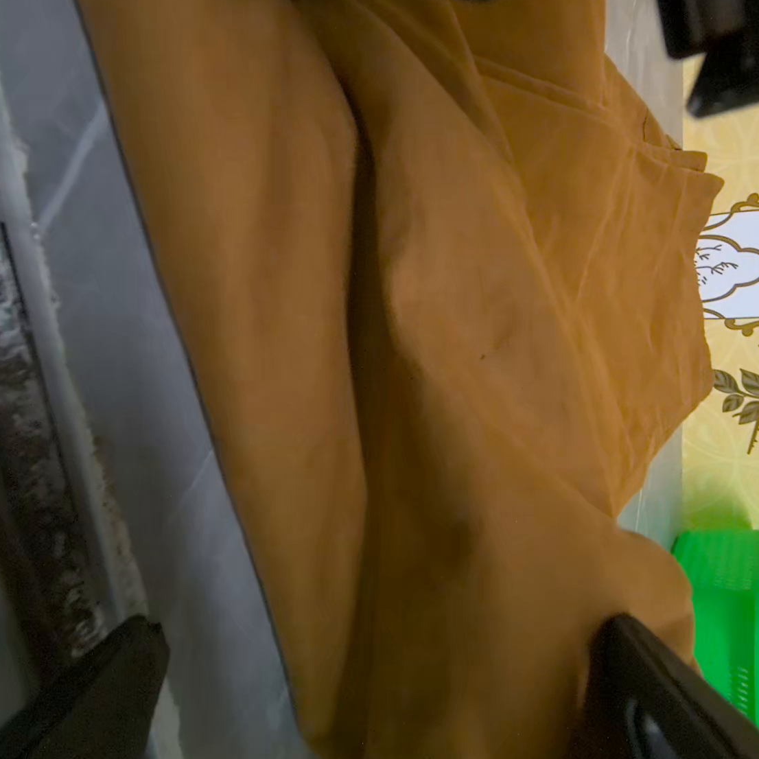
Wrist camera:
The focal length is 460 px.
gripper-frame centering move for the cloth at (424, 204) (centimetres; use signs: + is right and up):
(1.1, 7.4)
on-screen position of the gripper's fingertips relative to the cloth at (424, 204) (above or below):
below
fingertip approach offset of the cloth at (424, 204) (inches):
1.8
